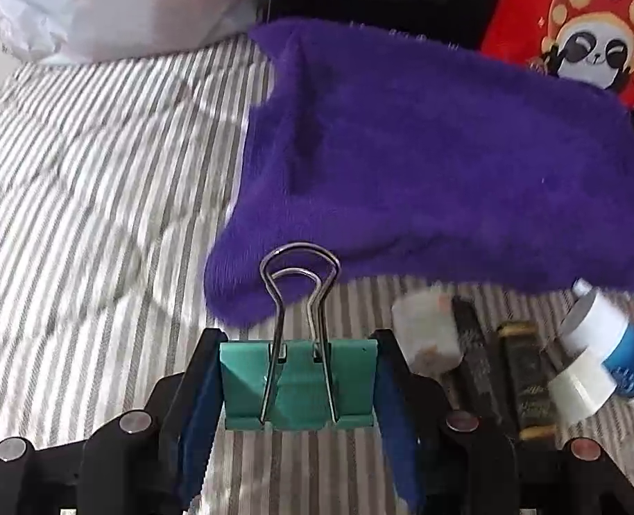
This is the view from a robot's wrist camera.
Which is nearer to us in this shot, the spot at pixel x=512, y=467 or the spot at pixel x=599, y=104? The spot at pixel x=512, y=467
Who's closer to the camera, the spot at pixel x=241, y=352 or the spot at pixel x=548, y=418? The spot at pixel x=241, y=352
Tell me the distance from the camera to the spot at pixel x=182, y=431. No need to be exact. ~7 cm
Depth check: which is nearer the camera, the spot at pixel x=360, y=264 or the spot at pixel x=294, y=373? The spot at pixel x=294, y=373
